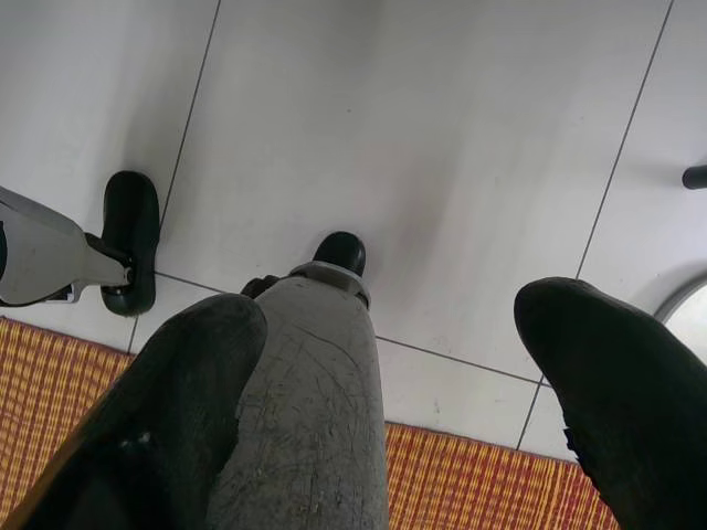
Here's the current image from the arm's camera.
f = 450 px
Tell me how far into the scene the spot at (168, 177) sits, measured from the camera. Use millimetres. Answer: 574 mm
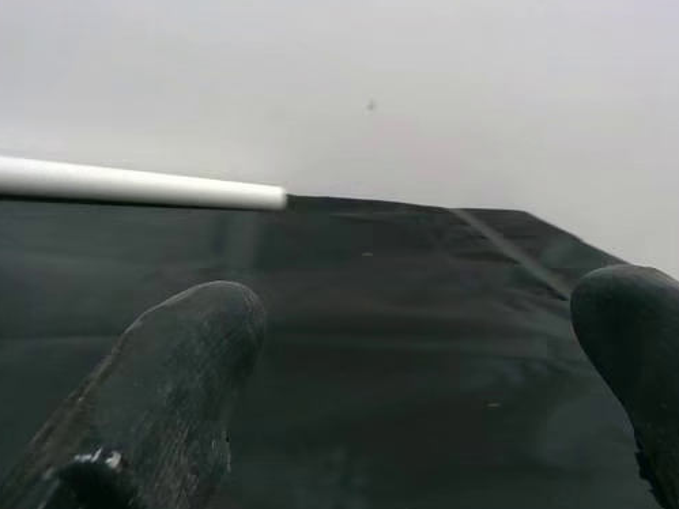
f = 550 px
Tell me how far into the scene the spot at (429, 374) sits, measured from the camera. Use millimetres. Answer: 309 mm
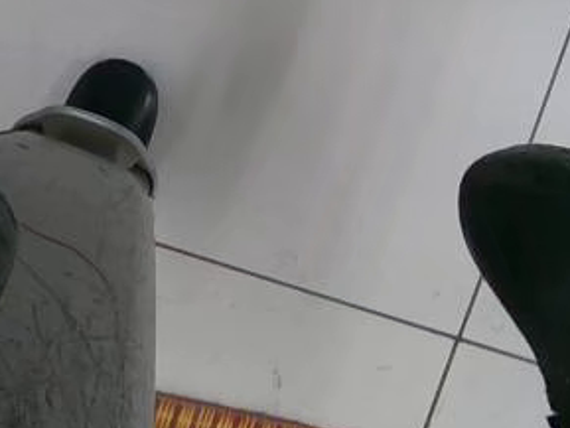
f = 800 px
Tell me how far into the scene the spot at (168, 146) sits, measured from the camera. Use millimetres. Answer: 574 mm
